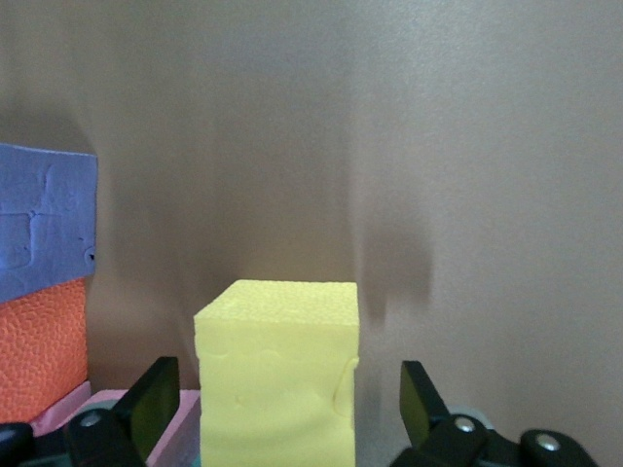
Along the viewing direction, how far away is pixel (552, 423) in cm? 18.7 cm
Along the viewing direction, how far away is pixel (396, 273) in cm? 18.4 cm
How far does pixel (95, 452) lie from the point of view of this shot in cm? 8.5 cm
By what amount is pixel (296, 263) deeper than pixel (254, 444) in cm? 5.4 cm
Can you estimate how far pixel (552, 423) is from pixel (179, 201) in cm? 21.7 cm
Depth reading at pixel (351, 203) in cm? 18.1 cm
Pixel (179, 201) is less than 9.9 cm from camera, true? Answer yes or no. no
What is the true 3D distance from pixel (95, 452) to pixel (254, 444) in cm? 6.1 cm
